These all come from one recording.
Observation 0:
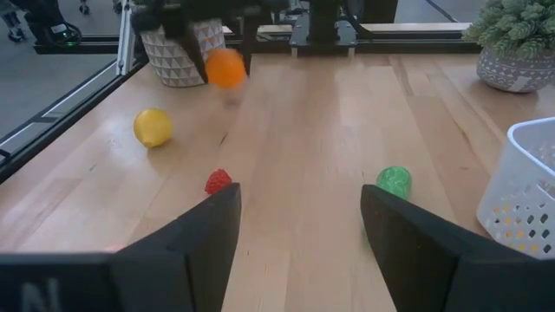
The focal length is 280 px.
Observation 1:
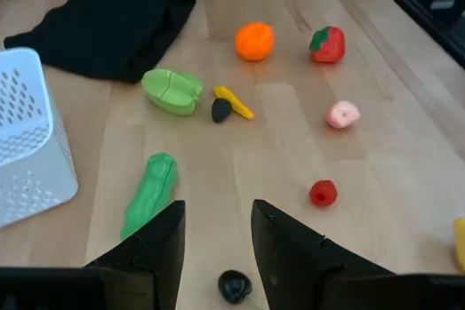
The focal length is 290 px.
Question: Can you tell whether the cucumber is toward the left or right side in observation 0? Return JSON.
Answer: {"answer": "right"}

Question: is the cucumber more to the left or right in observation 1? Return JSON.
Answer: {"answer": "left"}

